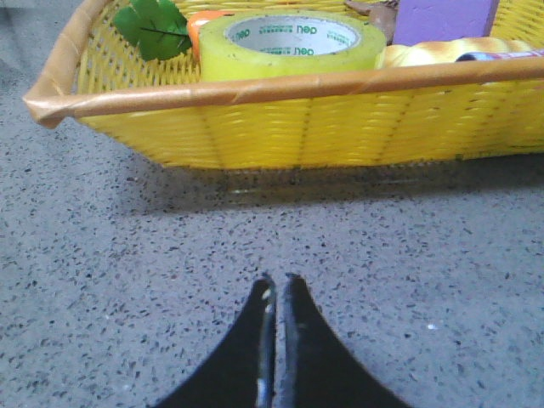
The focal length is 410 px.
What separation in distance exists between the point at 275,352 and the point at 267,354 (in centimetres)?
1.9

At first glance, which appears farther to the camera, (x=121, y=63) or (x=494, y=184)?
(x=121, y=63)

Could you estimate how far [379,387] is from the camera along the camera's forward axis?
0.07m

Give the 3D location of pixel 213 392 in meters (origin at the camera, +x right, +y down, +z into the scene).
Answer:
(-0.010, 0.031, 0.067)

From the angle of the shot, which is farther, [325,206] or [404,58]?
[404,58]

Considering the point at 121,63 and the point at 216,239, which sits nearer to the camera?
the point at 216,239

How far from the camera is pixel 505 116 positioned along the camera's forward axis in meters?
0.20

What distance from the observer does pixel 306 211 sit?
209 mm

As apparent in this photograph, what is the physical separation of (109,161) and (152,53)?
11.5cm

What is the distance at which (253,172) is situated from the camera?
0.23m

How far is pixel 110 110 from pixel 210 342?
0.314 ft

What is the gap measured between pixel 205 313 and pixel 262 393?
0.324 ft

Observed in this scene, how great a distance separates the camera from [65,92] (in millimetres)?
175

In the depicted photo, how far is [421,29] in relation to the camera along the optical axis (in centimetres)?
30.5

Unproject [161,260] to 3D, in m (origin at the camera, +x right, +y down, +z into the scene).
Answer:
(-0.050, 0.029, 0.182)

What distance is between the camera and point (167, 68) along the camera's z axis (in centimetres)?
32.7

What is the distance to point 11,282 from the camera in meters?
0.17

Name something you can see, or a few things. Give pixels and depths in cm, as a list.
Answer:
- purple box (446, 19): 29.4 cm
- yellow basket (280, 115): 17.8 cm
- tape (286, 42): 29.2 cm
- green leaf (152, 25): 31.2 cm
